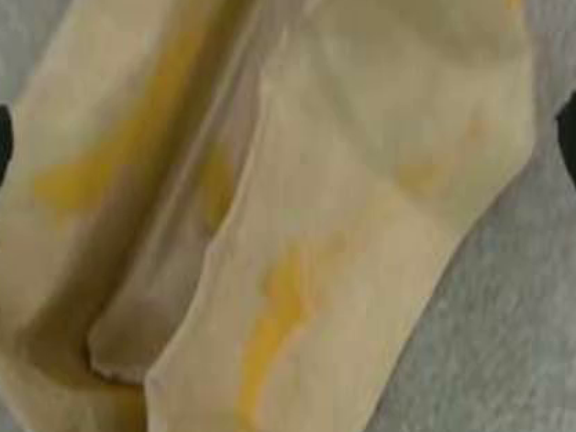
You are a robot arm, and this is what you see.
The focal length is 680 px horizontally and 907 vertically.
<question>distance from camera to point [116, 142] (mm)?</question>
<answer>181 mm</answer>
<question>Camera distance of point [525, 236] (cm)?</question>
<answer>22.3 cm</answer>
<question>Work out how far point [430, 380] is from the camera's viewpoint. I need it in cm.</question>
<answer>22.3 cm</answer>
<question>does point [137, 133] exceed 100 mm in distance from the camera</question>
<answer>Yes</answer>
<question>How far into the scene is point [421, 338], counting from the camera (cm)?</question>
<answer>22.5 cm</answer>
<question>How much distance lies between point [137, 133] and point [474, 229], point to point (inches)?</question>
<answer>4.4 in</answer>
